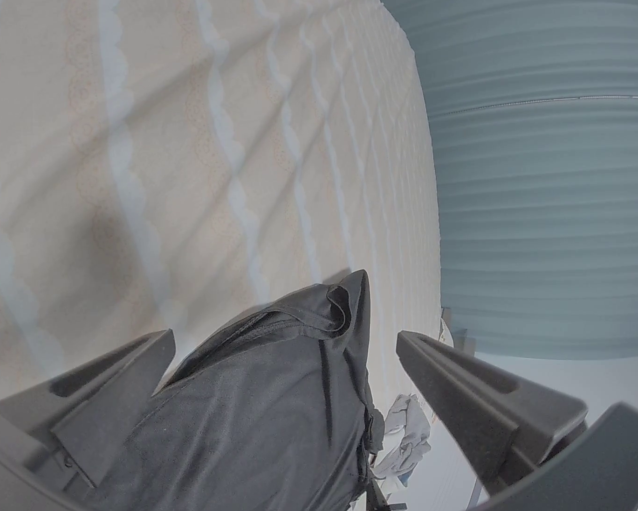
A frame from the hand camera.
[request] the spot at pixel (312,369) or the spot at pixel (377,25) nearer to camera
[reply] The spot at pixel (312,369).
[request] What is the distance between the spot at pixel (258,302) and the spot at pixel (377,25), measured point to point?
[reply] About 70.1 centimeters.
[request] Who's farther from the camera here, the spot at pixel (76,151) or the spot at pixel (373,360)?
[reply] The spot at pixel (373,360).
